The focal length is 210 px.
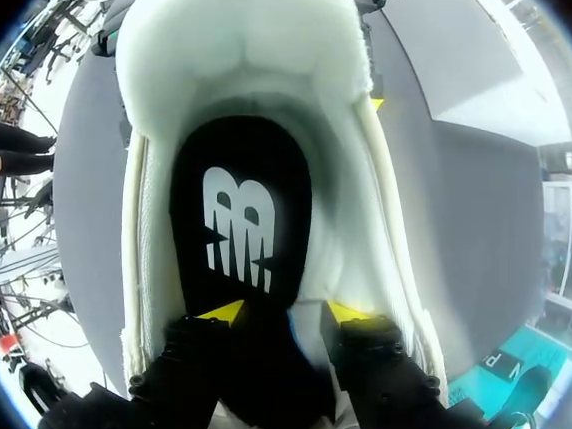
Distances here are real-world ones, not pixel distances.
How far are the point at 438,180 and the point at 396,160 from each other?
4.3cm

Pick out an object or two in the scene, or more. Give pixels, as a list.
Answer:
- black insole (240,220)
- padded collar (246,39)

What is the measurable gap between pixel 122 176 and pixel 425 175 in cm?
23.1

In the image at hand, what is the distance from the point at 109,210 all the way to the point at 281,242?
0.463 feet

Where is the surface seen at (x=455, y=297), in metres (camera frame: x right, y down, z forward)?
(0.157, 0.075, 0.137)

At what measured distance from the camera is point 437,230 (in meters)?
0.133

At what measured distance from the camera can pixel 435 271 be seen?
0.135 m

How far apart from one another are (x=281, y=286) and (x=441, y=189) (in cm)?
14.0

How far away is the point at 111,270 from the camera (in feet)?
0.420

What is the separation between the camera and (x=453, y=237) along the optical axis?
0.441 feet

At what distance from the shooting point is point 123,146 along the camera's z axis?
0.408 ft

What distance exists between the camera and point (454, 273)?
13.6cm

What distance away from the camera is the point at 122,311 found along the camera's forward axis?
0.425 ft

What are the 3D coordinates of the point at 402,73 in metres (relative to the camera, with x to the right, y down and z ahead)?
(0.097, -0.120, 0.128)

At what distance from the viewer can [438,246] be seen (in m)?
0.134
